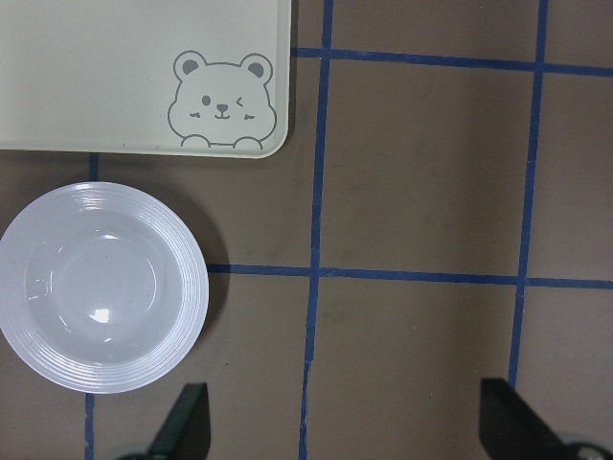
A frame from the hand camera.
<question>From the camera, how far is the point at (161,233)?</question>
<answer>The depth is 46.1 centimetres.</answer>
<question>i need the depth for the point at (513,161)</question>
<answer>Its depth is about 49.5 centimetres.</answer>
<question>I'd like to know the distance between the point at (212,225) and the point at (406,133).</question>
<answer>About 23.6 centimetres.</answer>
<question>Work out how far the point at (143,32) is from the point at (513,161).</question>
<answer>42.4 centimetres</answer>
